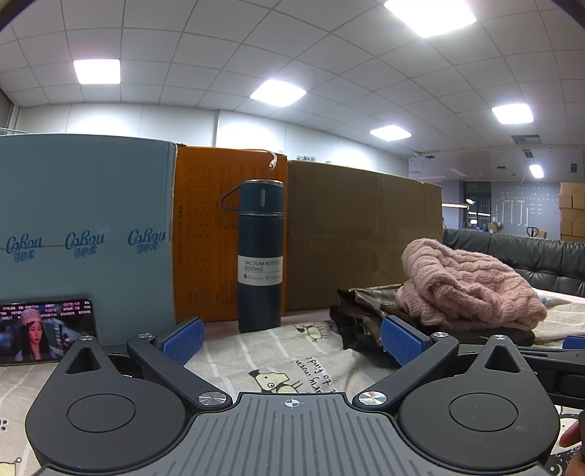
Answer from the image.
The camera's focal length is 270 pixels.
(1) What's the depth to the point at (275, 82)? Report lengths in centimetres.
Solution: 272.0 cm.
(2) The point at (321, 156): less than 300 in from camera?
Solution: Yes.
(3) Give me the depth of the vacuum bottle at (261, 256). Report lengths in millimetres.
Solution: 356 mm.
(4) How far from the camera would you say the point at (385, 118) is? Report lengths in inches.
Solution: 138.9 in.
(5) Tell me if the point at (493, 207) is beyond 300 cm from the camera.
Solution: Yes.
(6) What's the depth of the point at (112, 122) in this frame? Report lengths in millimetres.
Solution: 2734 mm.
